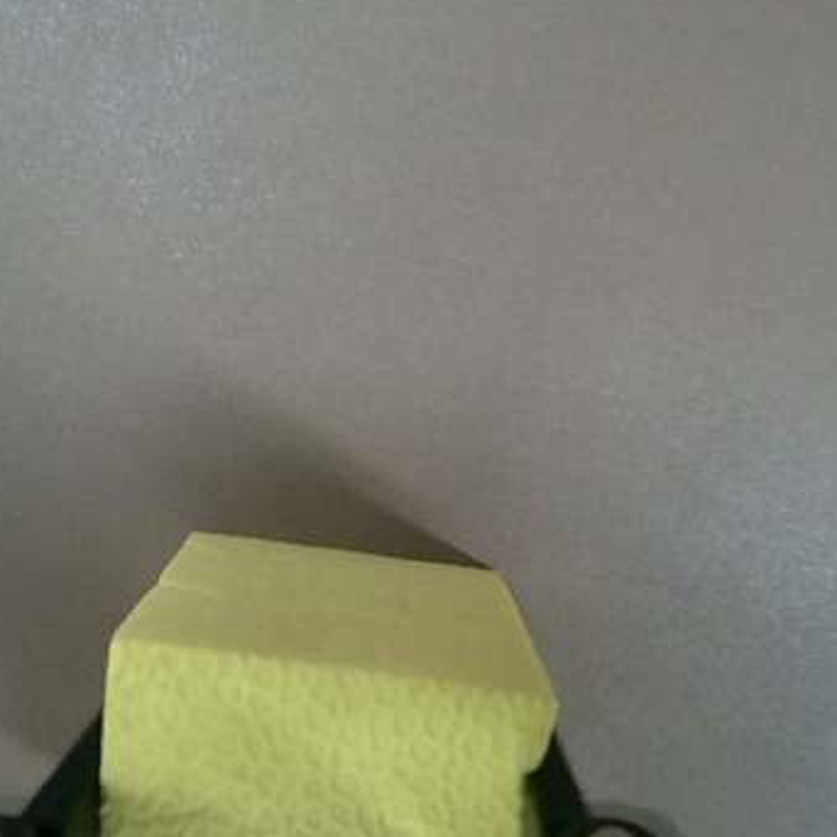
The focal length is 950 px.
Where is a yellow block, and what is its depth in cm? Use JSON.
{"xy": [329, 720], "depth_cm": 12.9}
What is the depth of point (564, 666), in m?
0.19
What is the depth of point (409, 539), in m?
0.19
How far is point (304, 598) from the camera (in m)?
0.15
